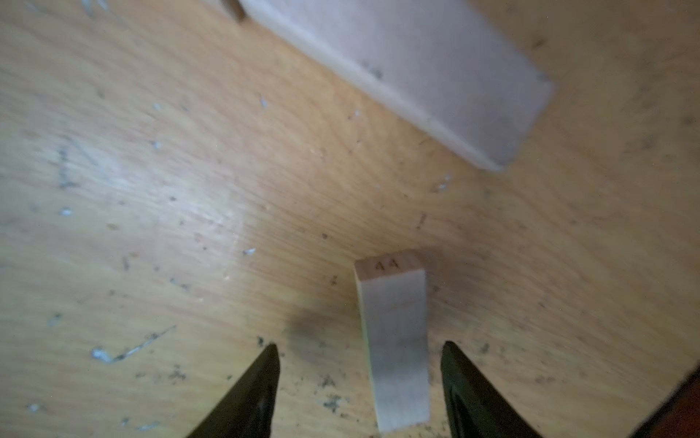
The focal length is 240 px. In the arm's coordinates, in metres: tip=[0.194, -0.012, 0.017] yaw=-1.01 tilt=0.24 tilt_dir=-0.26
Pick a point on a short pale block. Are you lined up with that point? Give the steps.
Short pale block: pixel (394, 341)
Spot straight below the gripper: (350, 336)
Gap right in the picture: about 0.014 m
Gap up in the picture: about 0.008 m, after correcting for the viewing angle (in raw pixels, the point is below the landing spot)
Picture right, in the arm's axes = (cos(yaw), sin(yaw)) = (cos(-1.01), sin(-1.01)) = (0.532, -0.847)
Picture up, in the arm's axes = (-sin(yaw), cos(yaw)) = (0.847, 0.532)
Move = gap right * picture right + gap up * picture up = 0.014 * (0.532, -0.847) + 0.008 * (0.847, 0.532) = (0.014, -0.008) m
New position = tip + move = (0.194, -0.012) + (0.014, -0.008) = (0.208, -0.020) m
Length of the move = sqrt(0.014^2 + (-0.008)^2) = 0.016 m
Lined up (within 0.02 m)? 0.016 < 0.02, so yes
